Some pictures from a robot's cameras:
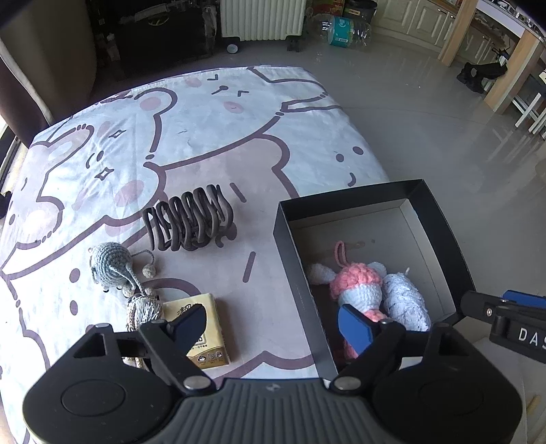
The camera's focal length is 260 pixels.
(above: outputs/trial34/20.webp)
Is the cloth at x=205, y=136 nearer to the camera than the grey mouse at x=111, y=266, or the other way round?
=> The grey mouse.
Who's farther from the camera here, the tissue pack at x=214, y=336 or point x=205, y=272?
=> Point x=205, y=272.
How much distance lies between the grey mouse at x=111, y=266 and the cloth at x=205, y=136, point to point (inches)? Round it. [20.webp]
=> About 9 inches.
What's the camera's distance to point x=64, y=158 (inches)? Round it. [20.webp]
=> About 12 inches.
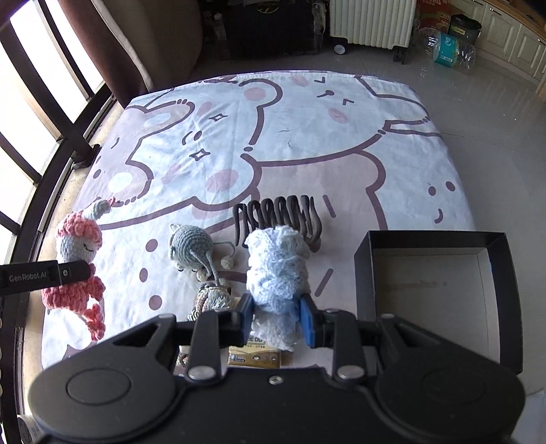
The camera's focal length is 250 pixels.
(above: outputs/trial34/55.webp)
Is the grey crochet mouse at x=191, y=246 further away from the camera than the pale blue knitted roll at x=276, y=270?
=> Yes.
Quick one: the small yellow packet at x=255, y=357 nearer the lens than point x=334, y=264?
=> Yes.
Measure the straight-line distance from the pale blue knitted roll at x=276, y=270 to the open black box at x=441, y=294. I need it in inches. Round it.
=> About 10 inches.
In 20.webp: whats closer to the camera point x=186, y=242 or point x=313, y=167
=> Point x=186, y=242.
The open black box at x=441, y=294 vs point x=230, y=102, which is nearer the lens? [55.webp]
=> The open black box at x=441, y=294.
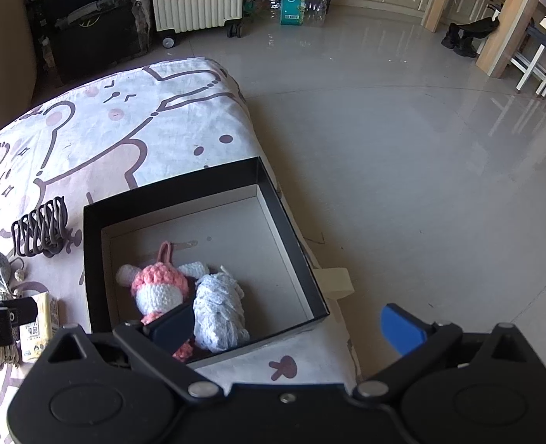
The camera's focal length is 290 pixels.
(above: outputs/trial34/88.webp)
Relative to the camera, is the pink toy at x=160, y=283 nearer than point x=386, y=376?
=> No.
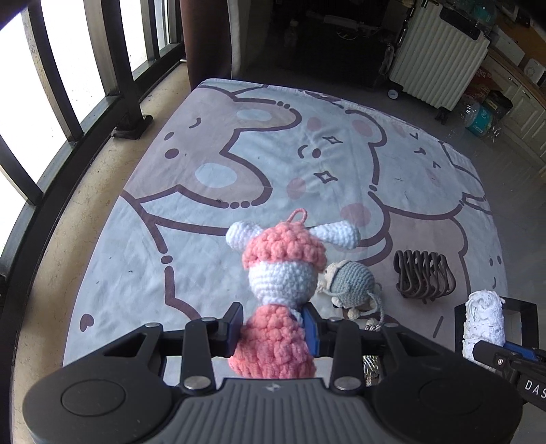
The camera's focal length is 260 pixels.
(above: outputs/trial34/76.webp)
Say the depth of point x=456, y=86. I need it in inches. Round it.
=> About 23 inches.
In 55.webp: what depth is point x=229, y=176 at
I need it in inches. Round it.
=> About 14 inches.
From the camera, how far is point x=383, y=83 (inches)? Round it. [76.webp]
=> About 28 inches.
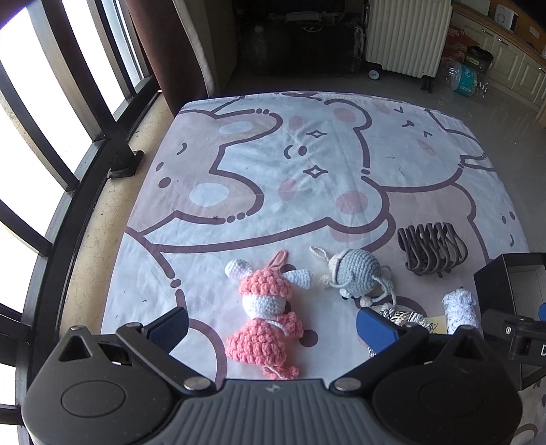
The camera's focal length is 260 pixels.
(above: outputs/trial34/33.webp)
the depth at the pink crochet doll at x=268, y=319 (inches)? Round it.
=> About 9 inches.
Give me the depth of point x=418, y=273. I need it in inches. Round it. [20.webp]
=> About 11 inches.
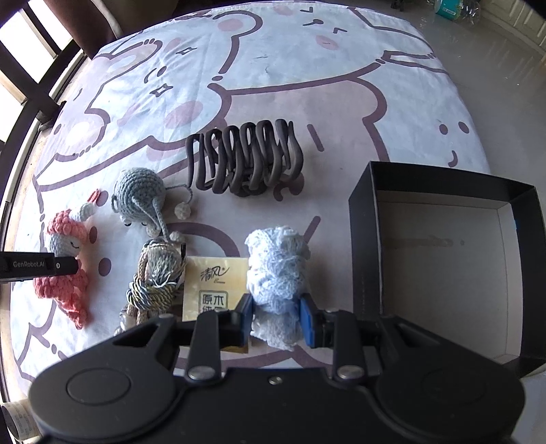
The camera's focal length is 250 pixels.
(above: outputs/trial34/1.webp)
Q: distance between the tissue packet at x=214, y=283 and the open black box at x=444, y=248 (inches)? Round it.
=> About 8 inches.
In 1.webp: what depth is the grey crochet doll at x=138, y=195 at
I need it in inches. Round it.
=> About 7 inches.
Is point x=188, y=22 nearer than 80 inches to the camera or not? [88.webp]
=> Yes.
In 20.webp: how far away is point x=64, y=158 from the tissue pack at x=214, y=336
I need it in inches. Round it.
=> About 15 inches.
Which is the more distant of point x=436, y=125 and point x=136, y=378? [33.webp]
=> Point x=436, y=125.
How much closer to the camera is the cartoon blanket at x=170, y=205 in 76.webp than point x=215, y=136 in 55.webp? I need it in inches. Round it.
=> 4 inches.
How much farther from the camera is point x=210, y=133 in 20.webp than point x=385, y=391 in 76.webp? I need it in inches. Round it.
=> 11 inches.
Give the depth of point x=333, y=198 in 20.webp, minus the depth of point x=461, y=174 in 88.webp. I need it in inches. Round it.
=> -14 inches.
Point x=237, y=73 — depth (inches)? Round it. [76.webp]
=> About 17 inches.
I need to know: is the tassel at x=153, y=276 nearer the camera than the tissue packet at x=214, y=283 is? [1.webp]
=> Yes.
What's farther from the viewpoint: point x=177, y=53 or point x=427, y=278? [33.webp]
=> Point x=177, y=53.
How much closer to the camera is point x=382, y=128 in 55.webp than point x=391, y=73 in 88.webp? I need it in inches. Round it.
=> 19 inches.
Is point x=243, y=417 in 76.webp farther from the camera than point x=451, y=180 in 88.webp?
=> No.
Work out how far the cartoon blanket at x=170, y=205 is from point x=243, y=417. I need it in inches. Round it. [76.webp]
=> About 11 inches.
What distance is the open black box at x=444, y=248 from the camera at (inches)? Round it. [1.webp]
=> About 8 inches.
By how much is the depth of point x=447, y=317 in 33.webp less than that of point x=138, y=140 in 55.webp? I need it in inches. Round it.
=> 7 inches.
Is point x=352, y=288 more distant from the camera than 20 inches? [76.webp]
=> No.
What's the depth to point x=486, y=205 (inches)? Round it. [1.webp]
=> About 8 inches.
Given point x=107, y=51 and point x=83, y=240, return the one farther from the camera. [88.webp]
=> Point x=107, y=51.
